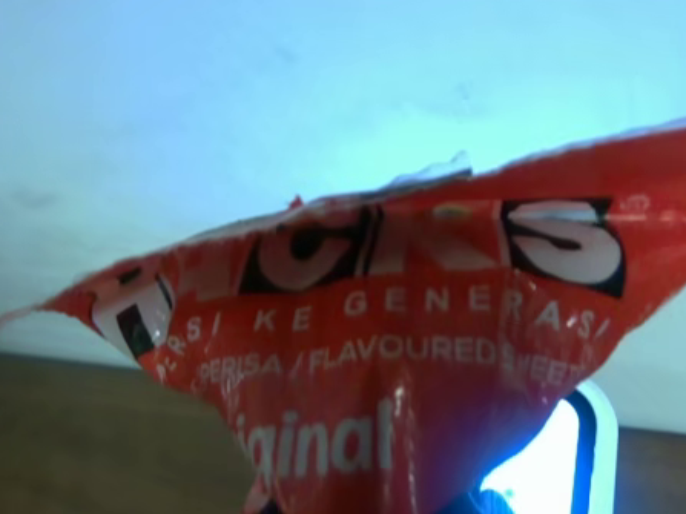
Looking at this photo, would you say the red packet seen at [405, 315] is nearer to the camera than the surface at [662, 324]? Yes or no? Yes
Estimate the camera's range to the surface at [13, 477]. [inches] It's about 15.2 in away.
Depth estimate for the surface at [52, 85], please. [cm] I'd say 25.7 cm.
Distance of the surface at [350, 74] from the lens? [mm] Its depth is about 199 mm.
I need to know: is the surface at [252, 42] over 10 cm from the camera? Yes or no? Yes
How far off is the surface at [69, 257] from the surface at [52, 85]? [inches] The distance is about 5.6 in.
